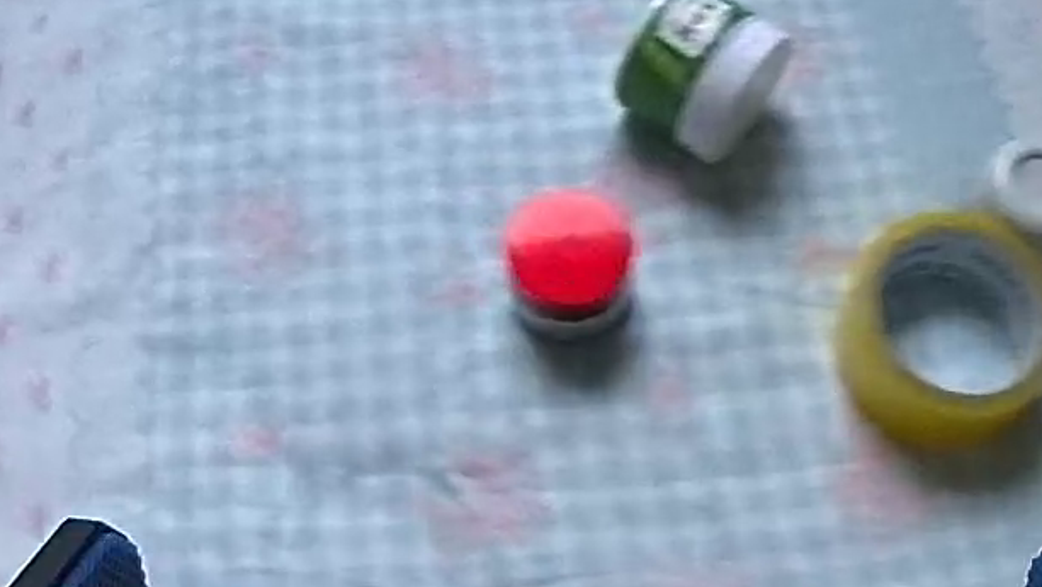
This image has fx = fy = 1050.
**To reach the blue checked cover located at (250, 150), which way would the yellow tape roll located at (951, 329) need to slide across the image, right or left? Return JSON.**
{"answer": "left"}

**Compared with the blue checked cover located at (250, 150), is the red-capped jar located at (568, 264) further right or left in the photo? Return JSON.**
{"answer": "right"}

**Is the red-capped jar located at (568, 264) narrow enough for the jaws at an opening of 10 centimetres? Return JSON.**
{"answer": true}

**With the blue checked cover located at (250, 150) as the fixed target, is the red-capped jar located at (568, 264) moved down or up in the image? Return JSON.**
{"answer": "up"}

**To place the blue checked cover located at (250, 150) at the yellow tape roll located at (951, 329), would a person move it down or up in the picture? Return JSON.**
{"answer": "down"}

